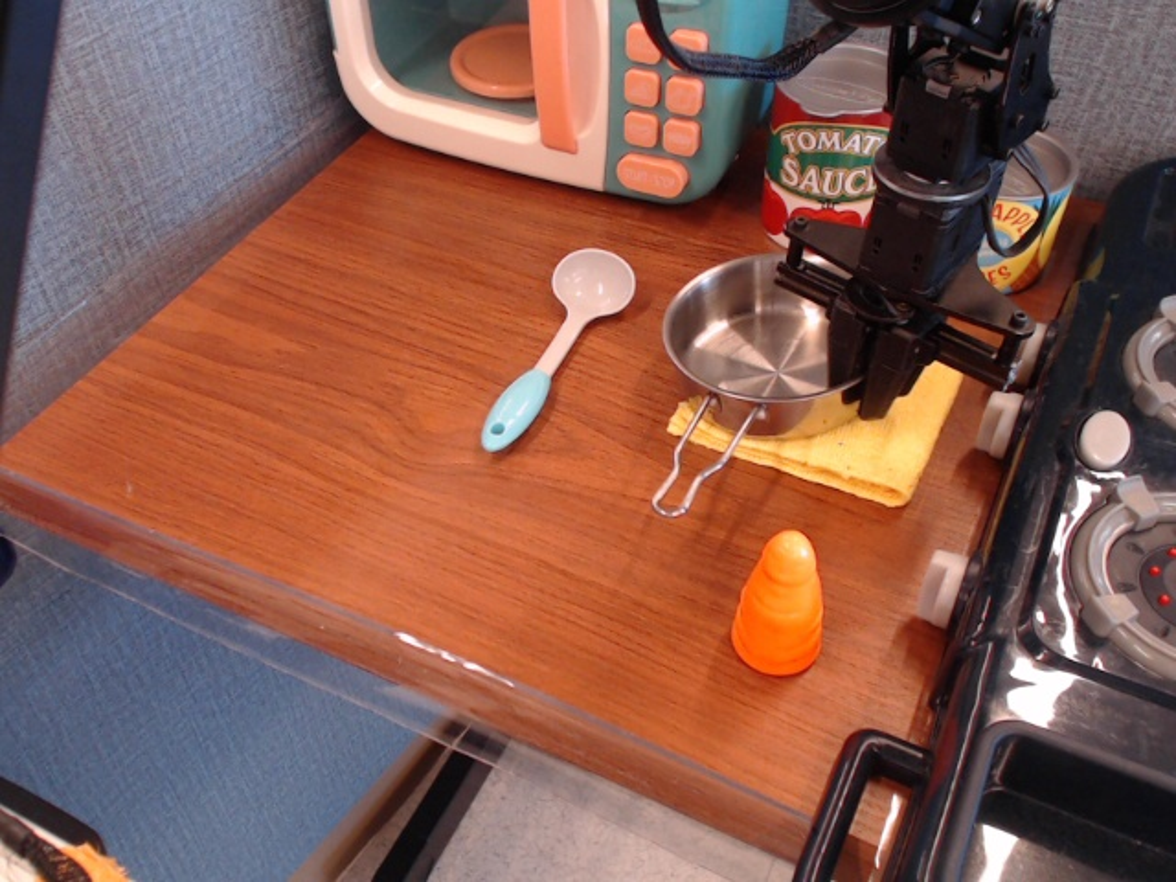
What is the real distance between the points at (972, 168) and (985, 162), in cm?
1.0
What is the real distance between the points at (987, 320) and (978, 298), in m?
0.013
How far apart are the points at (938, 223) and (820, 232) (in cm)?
5.9
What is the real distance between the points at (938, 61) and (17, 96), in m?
0.312
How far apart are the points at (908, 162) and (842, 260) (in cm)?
5.3
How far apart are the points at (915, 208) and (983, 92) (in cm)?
4.7
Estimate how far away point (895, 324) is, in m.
0.433
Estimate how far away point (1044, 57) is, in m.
0.358
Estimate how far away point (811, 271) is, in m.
0.451
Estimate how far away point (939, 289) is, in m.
0.414
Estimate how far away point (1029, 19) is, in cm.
33.3
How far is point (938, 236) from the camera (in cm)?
39.3
